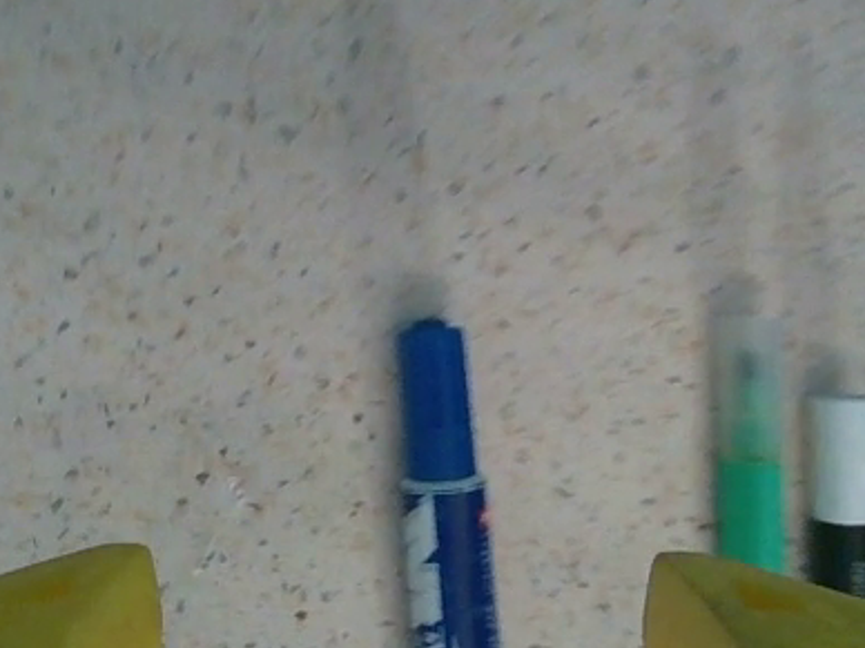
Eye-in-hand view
Query: gripper to the slim blue marker pen move?? left right up down fwd back
Result: 10 millimetres right, then 72 millimetres down, then 65 millimetres forward
